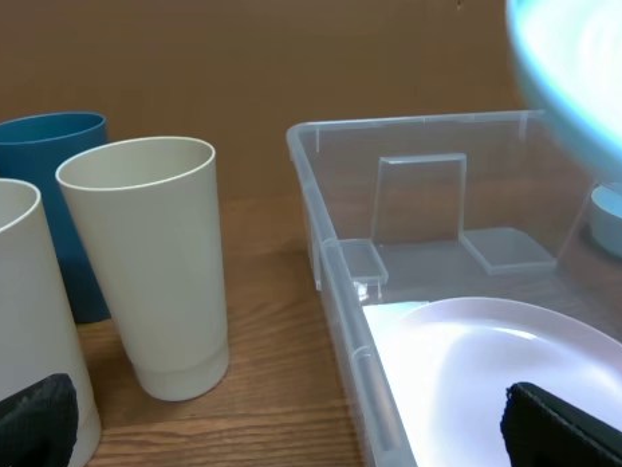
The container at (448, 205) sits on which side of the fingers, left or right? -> right
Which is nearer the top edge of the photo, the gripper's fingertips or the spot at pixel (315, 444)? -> the gripper's fingertips
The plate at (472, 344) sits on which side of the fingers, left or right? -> right
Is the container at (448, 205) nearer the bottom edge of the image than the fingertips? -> no
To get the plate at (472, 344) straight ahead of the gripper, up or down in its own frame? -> down
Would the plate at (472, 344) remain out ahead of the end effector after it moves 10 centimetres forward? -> yes
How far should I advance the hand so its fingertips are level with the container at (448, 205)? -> approximately 36.9 centimetres
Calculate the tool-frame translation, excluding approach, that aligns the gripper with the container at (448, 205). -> 16.6 centimetres to the right; 9.8 centimetres down
